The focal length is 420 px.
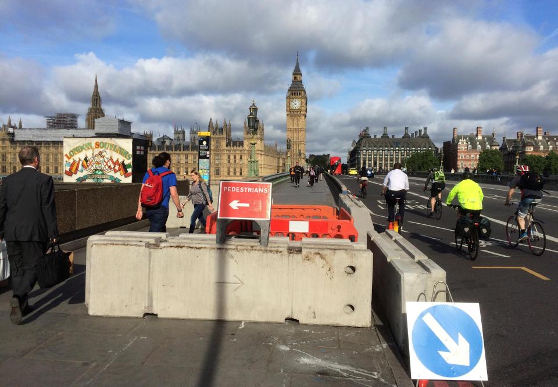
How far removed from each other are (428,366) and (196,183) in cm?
740

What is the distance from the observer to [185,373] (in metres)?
3.56

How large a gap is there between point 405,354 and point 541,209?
60.9ft

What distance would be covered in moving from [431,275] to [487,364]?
93cm

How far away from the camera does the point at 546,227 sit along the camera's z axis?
13250 mm

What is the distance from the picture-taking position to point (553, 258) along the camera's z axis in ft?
28.3

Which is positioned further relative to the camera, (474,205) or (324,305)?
(474,205)

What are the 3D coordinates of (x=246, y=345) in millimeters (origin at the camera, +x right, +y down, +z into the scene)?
(-321, 1486, 4152)

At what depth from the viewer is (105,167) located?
17.8m

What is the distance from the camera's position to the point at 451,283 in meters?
6.66

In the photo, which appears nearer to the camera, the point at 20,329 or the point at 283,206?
the point at 20,329

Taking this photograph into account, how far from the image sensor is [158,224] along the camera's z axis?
22.5ft

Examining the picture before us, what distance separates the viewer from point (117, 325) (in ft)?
15.3

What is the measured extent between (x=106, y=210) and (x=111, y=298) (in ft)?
20.7

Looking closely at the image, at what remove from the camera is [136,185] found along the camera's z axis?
12.2 metres

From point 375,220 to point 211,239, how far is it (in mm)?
11067

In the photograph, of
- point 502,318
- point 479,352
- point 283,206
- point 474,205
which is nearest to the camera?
point 479,352

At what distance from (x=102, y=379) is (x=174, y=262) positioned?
5.12ft

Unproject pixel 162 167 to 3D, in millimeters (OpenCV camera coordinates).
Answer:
(-2009, -456, 7324)

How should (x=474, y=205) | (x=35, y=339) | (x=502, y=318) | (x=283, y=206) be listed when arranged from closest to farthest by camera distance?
(x=35, y=339)
(x=502, y=318)
(x=474, y=205)
(x=283, y=206)

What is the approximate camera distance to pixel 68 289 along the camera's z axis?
237 inches

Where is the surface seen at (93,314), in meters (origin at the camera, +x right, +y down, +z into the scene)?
(-2.14, 1.40, 4.91)

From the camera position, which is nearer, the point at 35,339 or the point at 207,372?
the point at 207,372
